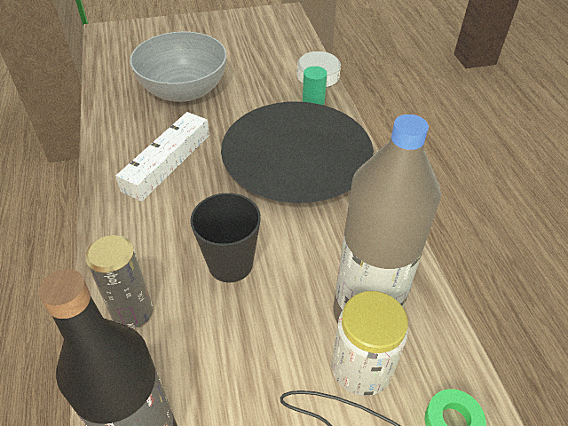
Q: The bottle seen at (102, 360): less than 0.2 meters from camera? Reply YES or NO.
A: NO
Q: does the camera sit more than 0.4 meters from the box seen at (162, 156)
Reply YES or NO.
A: YES
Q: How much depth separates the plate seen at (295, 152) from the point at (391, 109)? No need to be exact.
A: 1.33 meters
